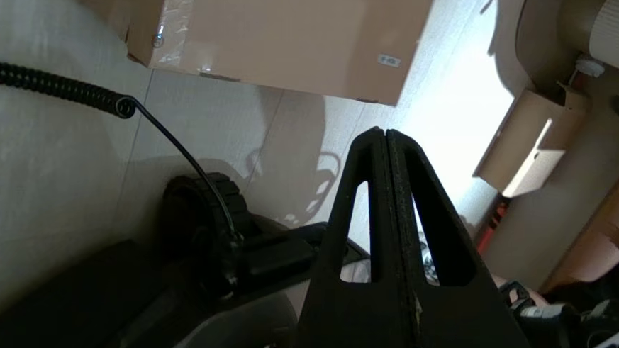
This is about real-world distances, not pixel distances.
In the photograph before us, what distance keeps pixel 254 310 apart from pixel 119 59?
0.306 meters

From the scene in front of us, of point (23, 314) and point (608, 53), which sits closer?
point (23, 314)

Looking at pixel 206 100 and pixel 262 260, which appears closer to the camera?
pixel 262 260

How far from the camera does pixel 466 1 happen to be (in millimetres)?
831

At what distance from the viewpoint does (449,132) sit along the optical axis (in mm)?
1013

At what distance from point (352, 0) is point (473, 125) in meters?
0.705

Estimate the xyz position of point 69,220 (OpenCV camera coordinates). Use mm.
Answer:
(-285, 55, 576)

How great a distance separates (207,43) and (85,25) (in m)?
0.186

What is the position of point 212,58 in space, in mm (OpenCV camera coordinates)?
(-76, -93, 373)

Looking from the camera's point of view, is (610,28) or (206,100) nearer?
(206,100)

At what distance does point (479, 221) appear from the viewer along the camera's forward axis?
137.4 cm

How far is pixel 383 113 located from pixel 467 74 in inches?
9.36

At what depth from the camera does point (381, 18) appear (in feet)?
1.583

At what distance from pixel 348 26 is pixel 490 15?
1.851ft

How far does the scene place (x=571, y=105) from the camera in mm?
1096

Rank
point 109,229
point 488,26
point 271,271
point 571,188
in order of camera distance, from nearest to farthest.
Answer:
1. point 271,271
2. point 109,229
3. point 488,26
4. point 571,188

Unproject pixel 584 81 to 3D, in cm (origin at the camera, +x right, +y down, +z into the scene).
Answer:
(72.1, -24.4, 115.1)

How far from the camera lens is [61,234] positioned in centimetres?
57.7

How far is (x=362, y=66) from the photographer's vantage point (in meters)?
0.494

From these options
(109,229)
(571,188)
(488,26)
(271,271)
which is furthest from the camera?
(571,188)

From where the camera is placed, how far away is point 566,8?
993mm

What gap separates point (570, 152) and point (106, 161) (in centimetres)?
114.4

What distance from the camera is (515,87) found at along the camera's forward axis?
1.086 metres
